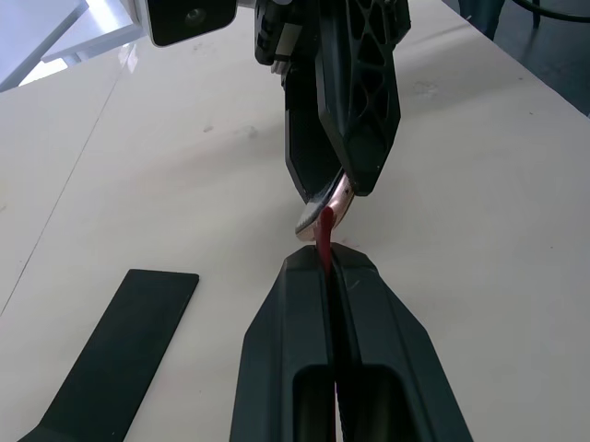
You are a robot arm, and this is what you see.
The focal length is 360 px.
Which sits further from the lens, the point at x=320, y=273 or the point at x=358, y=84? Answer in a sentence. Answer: My answer is the point at x=358, y=84.
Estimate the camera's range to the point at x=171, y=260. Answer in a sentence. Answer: I'd estimate 247 millimeters.
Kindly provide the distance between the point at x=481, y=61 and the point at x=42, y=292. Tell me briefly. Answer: Close to 387 millimeters.
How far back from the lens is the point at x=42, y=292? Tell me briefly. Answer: About 267 millimeters.
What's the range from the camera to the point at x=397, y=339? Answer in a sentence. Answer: I'd estimate 63 millimeters.
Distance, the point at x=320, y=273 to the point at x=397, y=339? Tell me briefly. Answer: Close to 21 millimeters.
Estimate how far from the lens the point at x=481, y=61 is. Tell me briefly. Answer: Maybe 288 millimeters.
